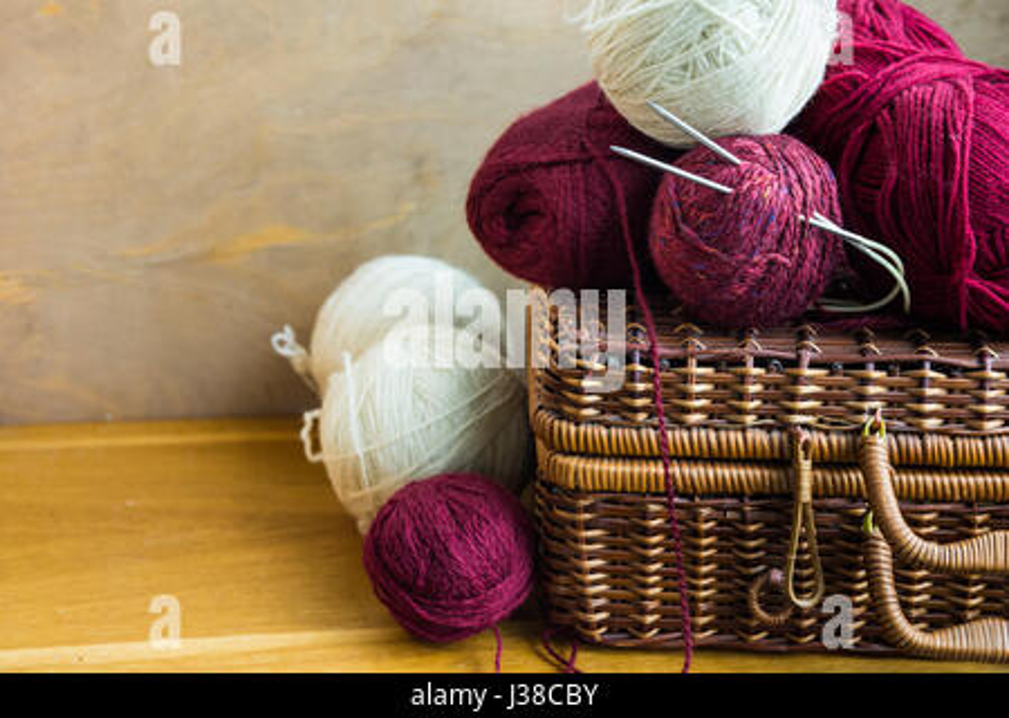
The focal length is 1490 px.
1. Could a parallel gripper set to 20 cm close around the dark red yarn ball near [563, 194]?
yes
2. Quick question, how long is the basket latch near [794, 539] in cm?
8.4 cm
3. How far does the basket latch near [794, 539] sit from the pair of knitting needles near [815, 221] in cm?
14.0 cm
